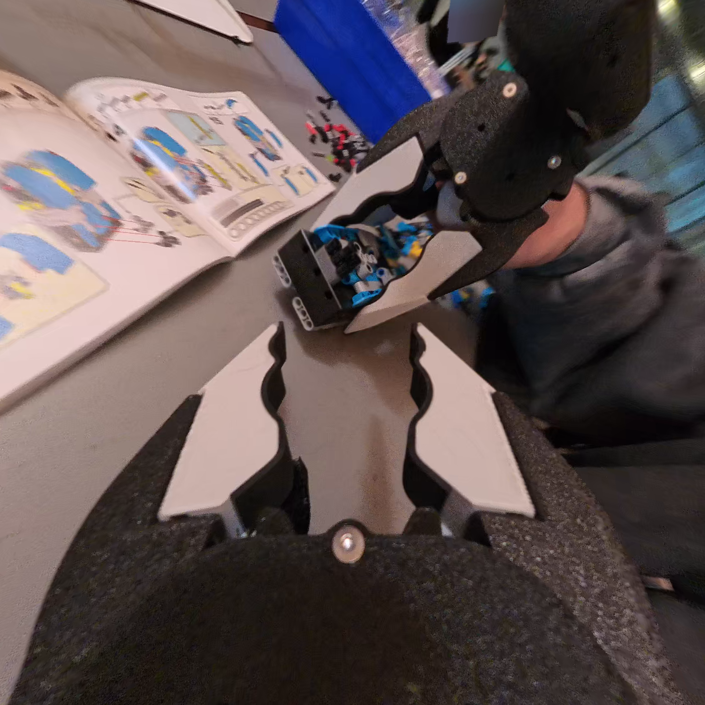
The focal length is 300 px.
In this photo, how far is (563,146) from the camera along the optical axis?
0.473ft

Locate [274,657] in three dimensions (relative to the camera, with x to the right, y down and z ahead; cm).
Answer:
(-1.1, 4.1, 4.0)

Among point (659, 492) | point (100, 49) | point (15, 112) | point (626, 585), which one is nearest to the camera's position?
point (626, 585)

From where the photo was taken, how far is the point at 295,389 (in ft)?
0.64

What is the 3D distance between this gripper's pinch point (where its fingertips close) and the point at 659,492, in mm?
305

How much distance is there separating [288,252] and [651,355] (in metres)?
0.32

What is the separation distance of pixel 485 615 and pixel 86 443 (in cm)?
15.2

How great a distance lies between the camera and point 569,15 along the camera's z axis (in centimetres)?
7.6

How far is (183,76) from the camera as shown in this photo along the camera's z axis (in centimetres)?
25.9

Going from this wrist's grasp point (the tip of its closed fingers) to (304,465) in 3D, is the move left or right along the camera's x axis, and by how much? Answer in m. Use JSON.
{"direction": "left", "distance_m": 0.029}

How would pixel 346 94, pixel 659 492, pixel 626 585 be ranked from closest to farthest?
pixel 626 585
pixel 659 492
pixel 346 94

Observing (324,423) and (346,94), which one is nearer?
(324,423)

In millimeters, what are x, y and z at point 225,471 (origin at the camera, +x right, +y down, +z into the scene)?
(-29, 27, 68)

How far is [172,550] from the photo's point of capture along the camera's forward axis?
0.05 m

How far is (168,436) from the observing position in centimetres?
7.6

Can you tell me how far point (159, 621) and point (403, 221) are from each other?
0.45 m

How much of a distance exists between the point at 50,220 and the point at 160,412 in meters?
0.10

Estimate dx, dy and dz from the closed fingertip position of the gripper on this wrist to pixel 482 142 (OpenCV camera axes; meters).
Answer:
(0.069, -0.097, 0.004)

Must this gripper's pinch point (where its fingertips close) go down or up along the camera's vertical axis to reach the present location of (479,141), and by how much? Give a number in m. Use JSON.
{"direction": "up", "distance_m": 0.097}

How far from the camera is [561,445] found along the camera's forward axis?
0.37 metres

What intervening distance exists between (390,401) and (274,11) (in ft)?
2.01

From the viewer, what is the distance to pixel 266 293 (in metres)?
0.21

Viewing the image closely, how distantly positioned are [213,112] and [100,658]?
34.0 centimetres

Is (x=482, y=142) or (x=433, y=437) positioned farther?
(x=482, y=142)

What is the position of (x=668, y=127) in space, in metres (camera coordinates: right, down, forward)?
(4.972, -3.539, 4.654)

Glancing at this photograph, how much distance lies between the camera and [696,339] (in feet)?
0.80

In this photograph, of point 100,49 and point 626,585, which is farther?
point 100,49
